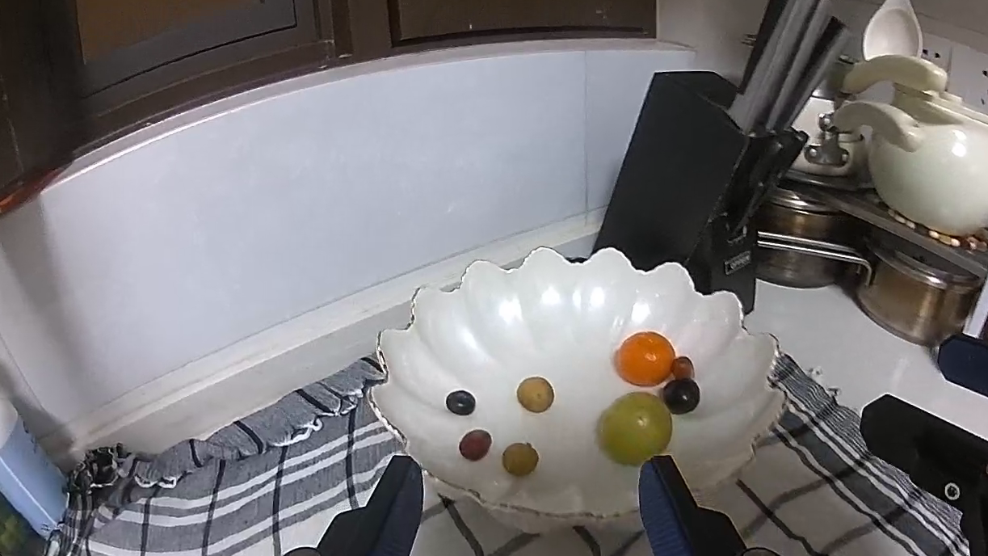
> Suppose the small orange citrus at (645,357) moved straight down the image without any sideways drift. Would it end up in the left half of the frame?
no
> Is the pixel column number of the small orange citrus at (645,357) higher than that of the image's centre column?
yes
